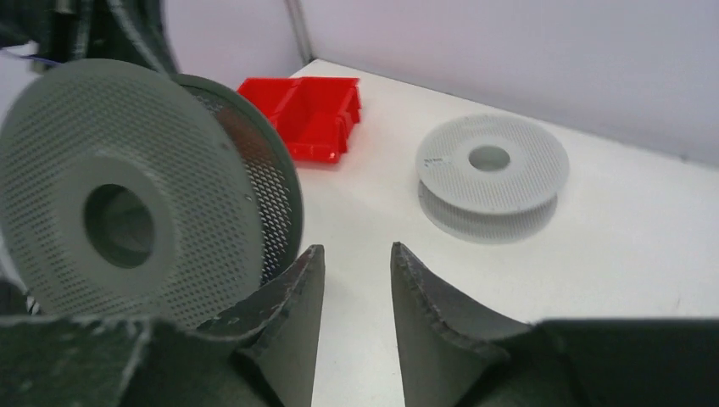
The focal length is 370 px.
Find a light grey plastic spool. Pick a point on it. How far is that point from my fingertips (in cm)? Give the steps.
Where the fingertips would meet: at (356, 250), depth: about 14.9 cm
Light grey plastic spool: at (493, 160), depth: about 51.4 cm
Ahead = object depth - fingertip depth = 51.4 - 14.9 = 36.5 cm
Right of the fingertips: about 18.9 cm
Down from the fingertips: about -8.3 cm
Total distance = sqrt(ahead^2 + right^2 + down^2) = sqrt(36.5^2 + 18.9^2 + (-8.3)^2) = 41.9 cm
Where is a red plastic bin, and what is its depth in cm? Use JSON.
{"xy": [310, 106], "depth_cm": 73.0}
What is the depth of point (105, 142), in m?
0.212
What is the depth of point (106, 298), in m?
0.240
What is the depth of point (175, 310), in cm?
23.0
